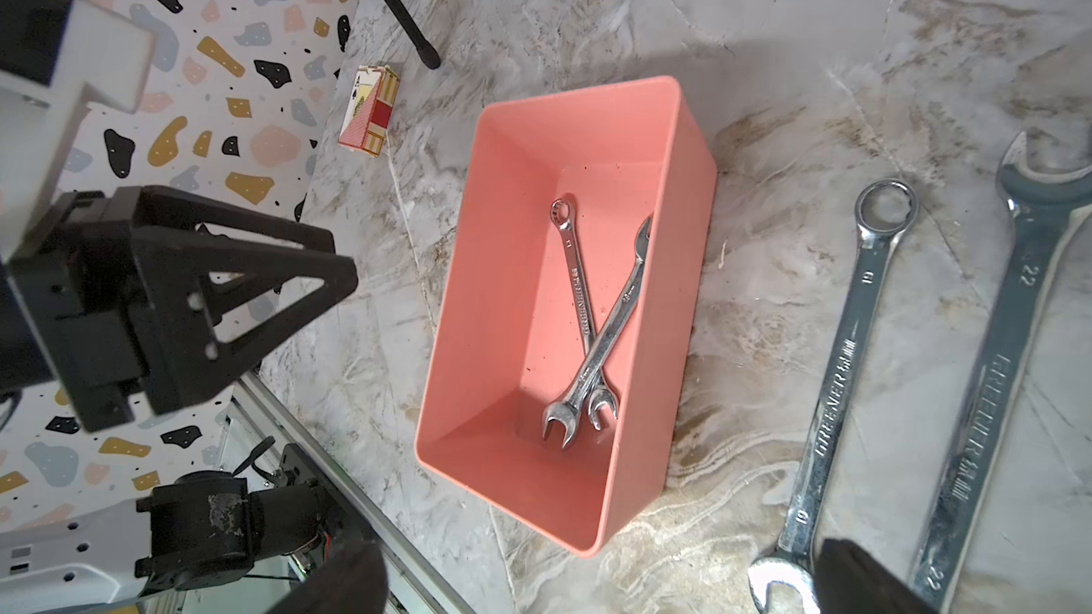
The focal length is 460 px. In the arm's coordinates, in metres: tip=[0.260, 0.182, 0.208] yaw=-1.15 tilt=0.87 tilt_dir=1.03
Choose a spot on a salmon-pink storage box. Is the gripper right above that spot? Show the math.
Salmon-pink storage box: pixel (609, 145)
Going straight down, the gripper lands at: (802, 472)
Offset right in the image: about -0.106 m
Offset up in the image: about 0.200 m
Image right, in the arm's axes = (cos(yaw), sin(yaw)) = (cos(-1.15), sin(-1.15)) = (0.408, -0.913)
Image up, in the arm's axes = (-sin(yaw), cos(yaw)) = (0.913, 0.408)
Move = offset right * image right + offset up * image up = -0.106 * (0.408, -0.913) + 0.200 * (0.913, 0.408) = (0.139, 0.178) m
New position = tip + move = (0.260, 0.182) + (0.139, 0.178) = (0.399, 0.360) m
Length of the move = sqrt(0.139^2 + 0.178^2) = 0.226 m
Lined up (within 0.02 m)? 0.226 >= 0.02, so no
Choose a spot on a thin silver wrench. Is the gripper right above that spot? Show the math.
Thin silver wrench: pixel (565, 207)
Going straight down, the gripper lands at: (802, 472)
Offset right in the image: about -0.161 m
Offset up in the image: about 0.175 m
Image right, in the arm's axes = (cos(yaw), sin(yaw)) = (cos(-1.15), sin(-1.15)) = (0.408, -0.913)
Image up, in the arm's axes = (-sin(yaw), cos(yaw)) = (0.913, 0.408)
Move = offset right * image right + offset up * image up = -0.161 * (0.408, -0.913) + 0.175 * (0.913, 0.408) = (0.094, 0.218) m
New position = tip + move = (0.260, 0.182) + (0.094, 0.218) = (0.354, 0.400) m
Length of the move = sqrt(0.094^2 + 0.218^2) = 0.237 m
Lined up (within 0.02 m)? 0.237 >= 0.02, so no
